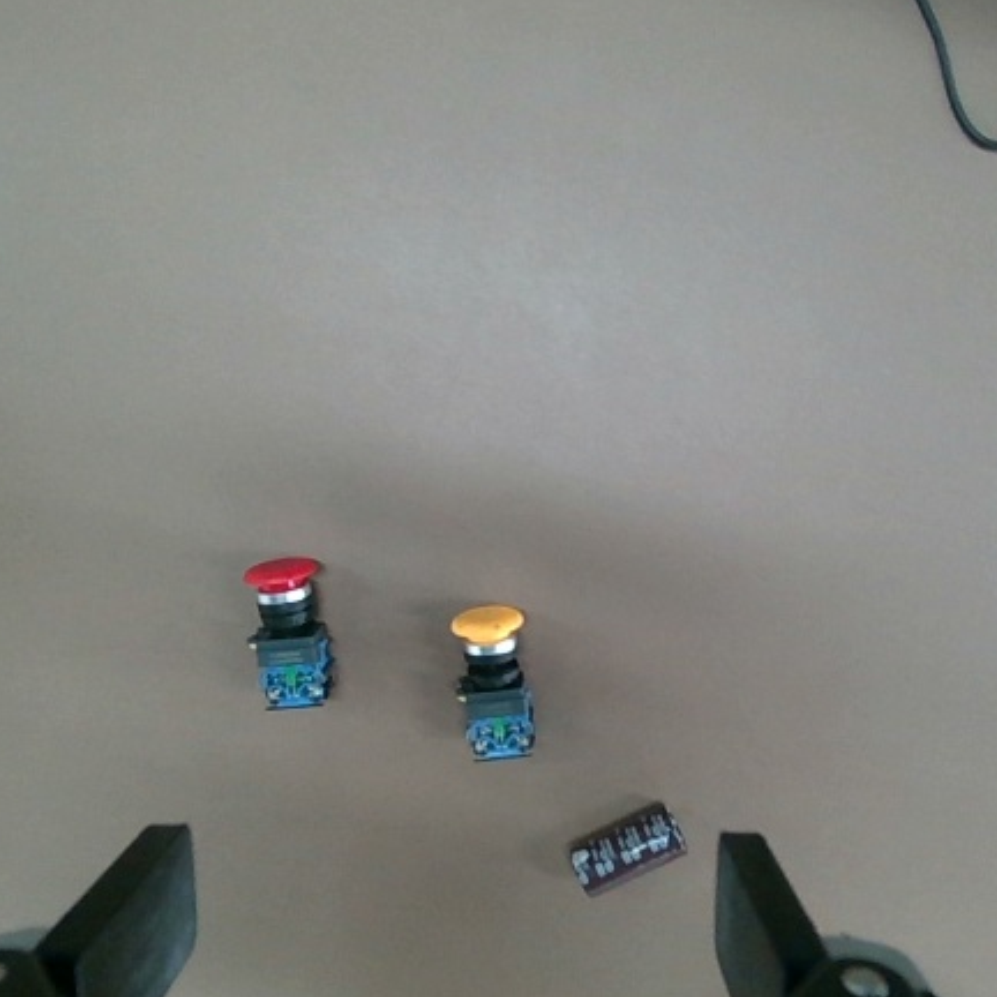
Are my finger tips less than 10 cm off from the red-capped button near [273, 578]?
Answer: No.
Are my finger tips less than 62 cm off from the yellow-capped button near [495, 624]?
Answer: Yes.
